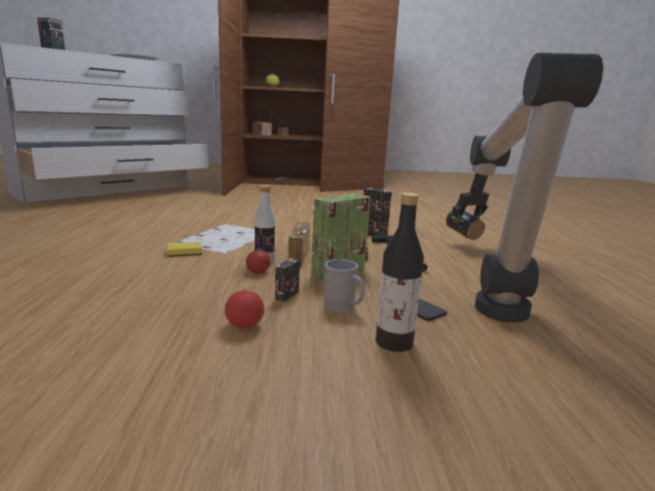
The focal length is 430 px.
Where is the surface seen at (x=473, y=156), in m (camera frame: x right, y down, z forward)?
(0.465, -0.285, 1.386)

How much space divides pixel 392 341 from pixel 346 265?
0.834 feet

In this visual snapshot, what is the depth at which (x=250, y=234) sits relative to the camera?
156.0 centimetres

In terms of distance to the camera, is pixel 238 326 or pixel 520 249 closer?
pixel 238 326

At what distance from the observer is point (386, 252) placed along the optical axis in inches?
31.55

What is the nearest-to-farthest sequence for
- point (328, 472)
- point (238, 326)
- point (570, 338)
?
point (328, 472), point (238, 326), point (570, 338)

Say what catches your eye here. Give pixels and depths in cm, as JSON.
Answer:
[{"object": "box", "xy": [287, 280], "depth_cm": 101.1}, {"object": "bottle", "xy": [401, 282], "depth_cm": 79.0}]

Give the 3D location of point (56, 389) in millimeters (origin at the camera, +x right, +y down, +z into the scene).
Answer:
(-430, 228, 665)

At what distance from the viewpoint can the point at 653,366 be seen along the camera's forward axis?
2.734 ft

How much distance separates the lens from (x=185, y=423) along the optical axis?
0.611 metres

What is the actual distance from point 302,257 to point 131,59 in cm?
150.2

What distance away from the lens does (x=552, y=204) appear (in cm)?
243.7

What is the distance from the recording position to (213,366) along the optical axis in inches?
29.49

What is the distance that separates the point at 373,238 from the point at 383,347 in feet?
2.342

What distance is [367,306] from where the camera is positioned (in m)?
1.022

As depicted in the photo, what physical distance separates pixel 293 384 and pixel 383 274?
0.852 ft

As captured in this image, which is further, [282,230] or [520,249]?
[282,230]

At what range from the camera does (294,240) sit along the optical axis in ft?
4.035
